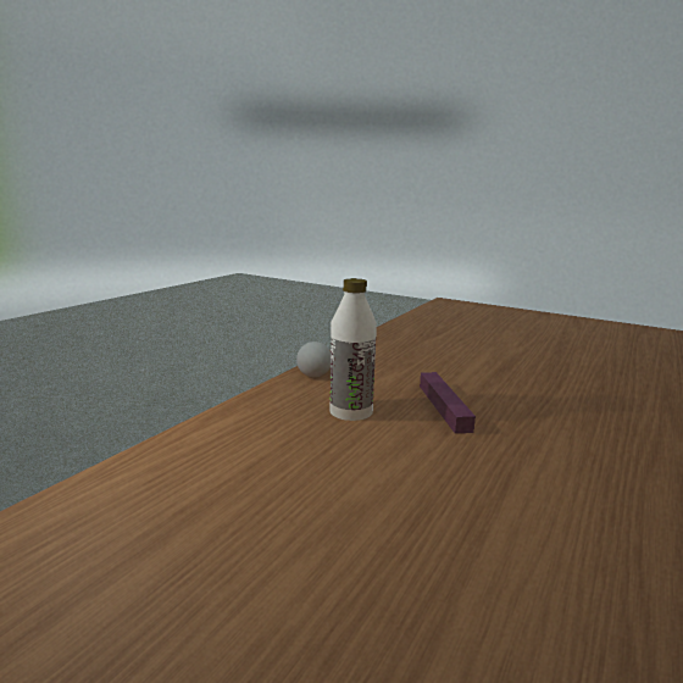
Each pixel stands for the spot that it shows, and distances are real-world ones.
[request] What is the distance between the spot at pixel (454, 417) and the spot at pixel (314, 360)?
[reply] 24.0 cm
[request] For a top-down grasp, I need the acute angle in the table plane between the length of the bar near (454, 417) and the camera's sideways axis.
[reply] 82°
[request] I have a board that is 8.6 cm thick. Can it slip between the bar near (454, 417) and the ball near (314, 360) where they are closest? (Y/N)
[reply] Y
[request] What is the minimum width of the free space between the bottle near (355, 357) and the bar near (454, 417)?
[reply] 8.9 cm
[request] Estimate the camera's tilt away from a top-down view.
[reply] 72°
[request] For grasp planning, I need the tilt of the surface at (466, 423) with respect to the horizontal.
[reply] 90°
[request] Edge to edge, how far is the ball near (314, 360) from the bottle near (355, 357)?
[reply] 8.1 cm
